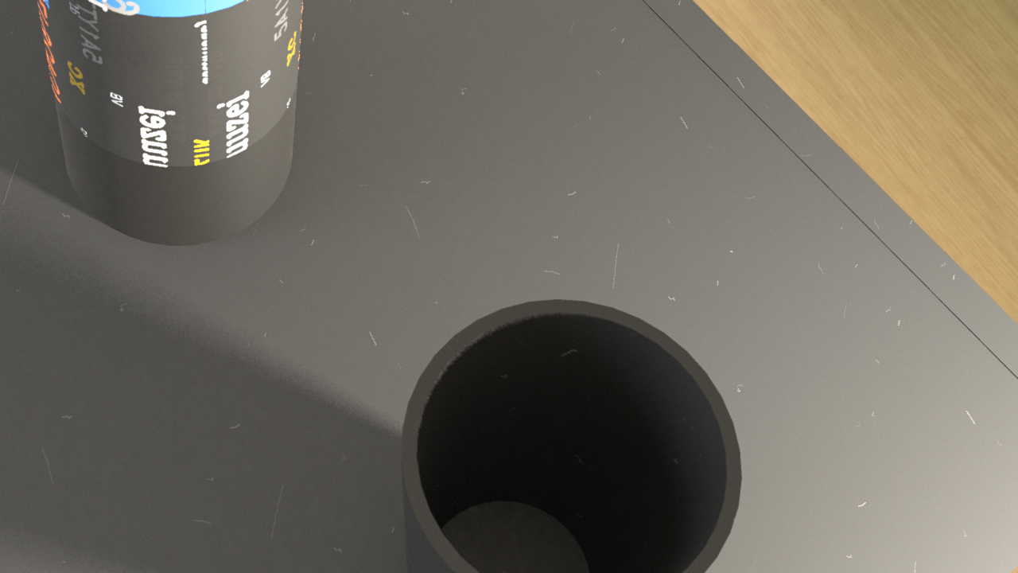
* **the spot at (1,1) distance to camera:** 446 mm
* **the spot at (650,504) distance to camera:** 355 mm
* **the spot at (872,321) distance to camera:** 442 mm
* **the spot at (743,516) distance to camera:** 410 mm
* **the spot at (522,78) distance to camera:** 461 mm
